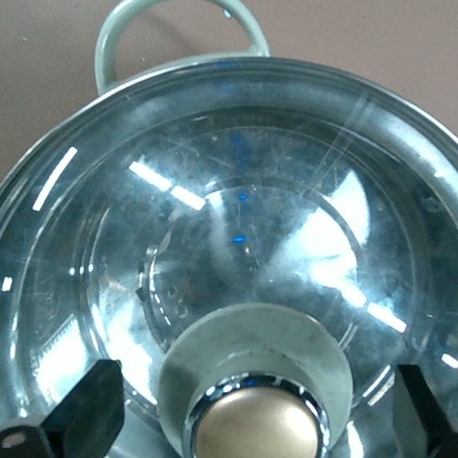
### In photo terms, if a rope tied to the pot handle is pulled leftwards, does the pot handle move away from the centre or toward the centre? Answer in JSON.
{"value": "away from the centre"}

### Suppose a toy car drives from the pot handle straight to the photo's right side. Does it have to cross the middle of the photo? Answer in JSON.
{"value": "yes"}

